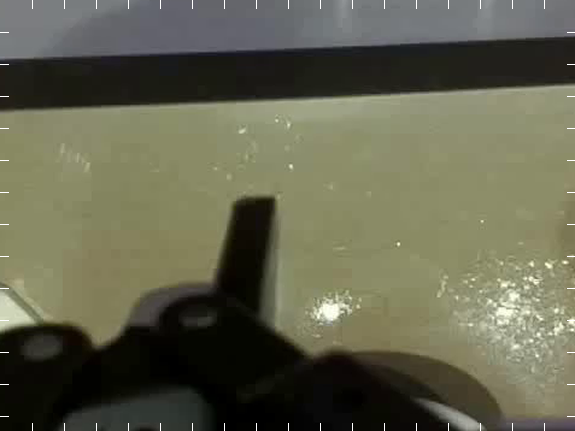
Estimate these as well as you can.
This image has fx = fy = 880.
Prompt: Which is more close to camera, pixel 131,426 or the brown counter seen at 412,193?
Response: Pixel 131,426.

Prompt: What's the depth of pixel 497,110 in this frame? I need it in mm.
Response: 348 mm.

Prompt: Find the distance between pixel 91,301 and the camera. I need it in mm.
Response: 401 mm.

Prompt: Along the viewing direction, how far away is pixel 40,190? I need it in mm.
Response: 361 mm.

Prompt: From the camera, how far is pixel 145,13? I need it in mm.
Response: 413 mm.

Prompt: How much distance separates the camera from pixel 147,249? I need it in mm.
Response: 384 mm.

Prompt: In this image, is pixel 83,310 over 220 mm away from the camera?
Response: Yes.

